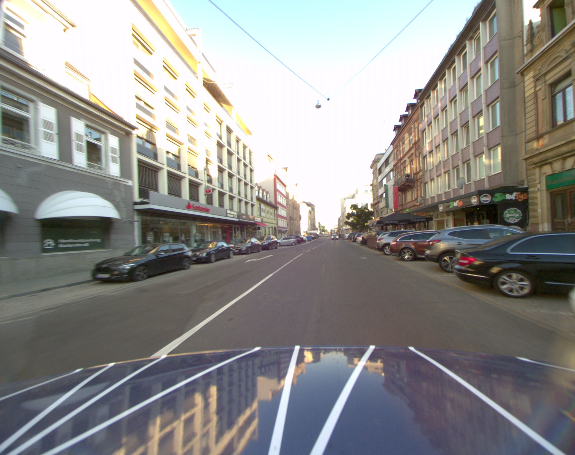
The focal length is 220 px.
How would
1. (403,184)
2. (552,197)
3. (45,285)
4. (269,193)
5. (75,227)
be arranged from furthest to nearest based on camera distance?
(269,193), (403,184), (75,227), (552,197), (45,285)

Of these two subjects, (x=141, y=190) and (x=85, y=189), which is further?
(x=141, y=190)

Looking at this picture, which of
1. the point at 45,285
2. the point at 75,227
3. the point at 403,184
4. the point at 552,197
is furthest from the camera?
the point at 403,184

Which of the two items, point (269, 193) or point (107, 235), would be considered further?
point (269, 193)

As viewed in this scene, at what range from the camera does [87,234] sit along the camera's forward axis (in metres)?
11.9

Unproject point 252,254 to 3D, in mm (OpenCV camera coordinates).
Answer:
(-3154, 2491, 20223)

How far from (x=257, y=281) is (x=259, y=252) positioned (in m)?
14.2

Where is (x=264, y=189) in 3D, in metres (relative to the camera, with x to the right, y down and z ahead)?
(-4.65, -7.67, 46.44)

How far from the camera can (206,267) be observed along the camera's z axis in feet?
42.1

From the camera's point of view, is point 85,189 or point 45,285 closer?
point 45,285

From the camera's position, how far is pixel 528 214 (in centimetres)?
1188

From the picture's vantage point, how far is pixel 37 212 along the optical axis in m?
9.71

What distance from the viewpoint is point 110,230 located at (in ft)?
41.7

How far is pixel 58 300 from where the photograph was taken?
23.0 ft

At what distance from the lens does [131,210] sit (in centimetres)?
1408

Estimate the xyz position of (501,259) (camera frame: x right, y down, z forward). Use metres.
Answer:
(4.79, 0.71, 4.70)

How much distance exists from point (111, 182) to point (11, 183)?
4.11 metres

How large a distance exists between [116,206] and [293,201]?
218 ft

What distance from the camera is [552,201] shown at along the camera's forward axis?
10.6m

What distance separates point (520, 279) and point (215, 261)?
13846 mm

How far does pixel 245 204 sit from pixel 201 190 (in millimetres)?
10576

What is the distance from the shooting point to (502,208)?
40.0ft

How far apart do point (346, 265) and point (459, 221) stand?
15215mm
